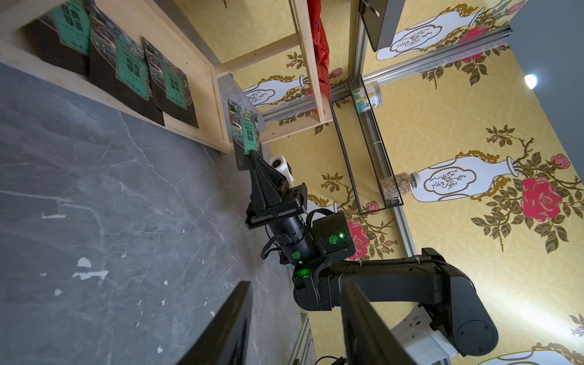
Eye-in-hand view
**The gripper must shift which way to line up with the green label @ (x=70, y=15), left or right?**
left

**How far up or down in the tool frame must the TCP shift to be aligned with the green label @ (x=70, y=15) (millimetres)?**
123 mm up

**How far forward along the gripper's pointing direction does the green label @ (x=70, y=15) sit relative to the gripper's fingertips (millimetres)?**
139 mm

